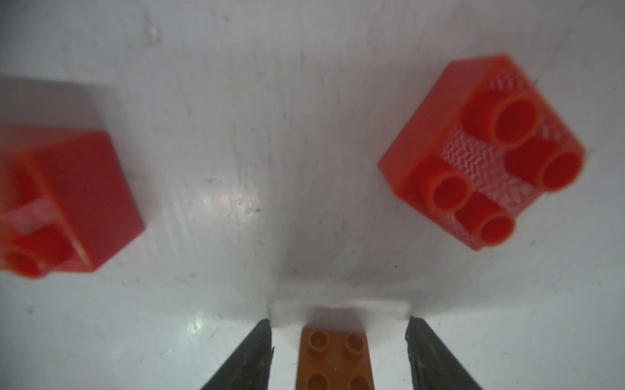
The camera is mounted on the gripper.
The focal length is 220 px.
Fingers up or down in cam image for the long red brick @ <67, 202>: Up.
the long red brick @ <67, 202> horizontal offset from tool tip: Left by 0.066 m.
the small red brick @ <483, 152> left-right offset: Right by 0.033 m.
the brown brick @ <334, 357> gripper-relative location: Right by 0.000 m, then down by 0.008 m, then back by 0.007 m.
